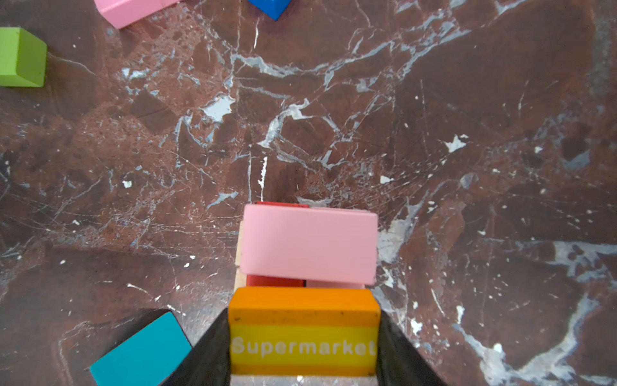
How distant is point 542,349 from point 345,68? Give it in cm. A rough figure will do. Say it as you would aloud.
twenty-one centimetres

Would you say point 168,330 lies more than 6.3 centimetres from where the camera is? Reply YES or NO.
YES

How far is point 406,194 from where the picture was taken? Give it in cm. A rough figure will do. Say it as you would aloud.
fourteen centimetres

